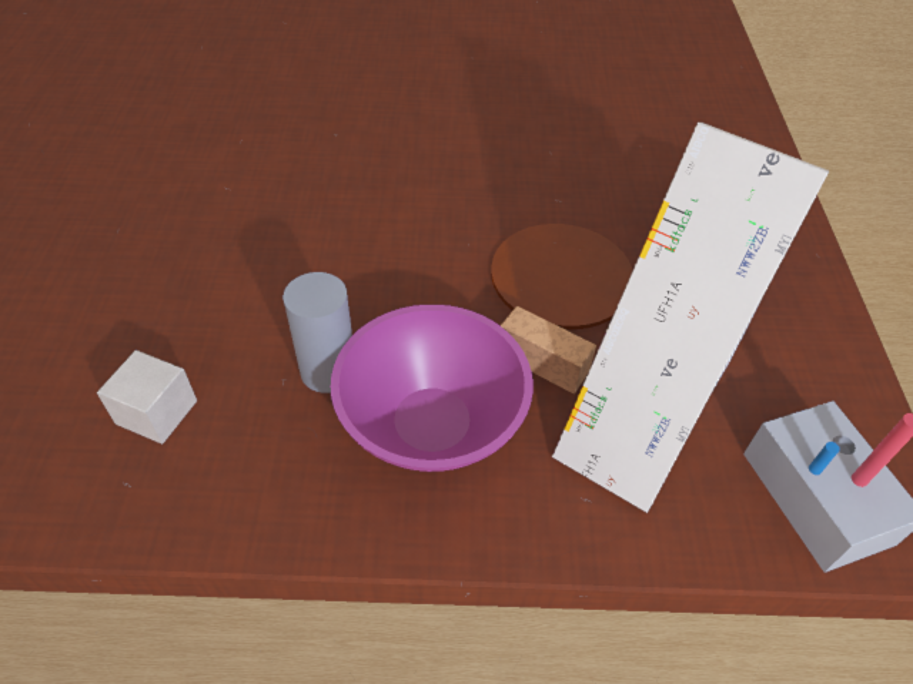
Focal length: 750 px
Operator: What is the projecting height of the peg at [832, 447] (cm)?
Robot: 2 cm.
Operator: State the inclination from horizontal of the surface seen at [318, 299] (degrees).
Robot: 0°.
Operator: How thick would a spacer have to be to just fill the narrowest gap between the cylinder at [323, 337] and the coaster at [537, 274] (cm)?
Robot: 10 cm.
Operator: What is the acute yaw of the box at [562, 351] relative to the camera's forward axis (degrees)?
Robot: 58°.
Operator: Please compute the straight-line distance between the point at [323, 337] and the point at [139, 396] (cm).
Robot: 10 cm.
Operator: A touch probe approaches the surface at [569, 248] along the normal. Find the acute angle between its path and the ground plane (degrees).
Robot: 90°.
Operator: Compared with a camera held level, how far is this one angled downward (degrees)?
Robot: 51°.
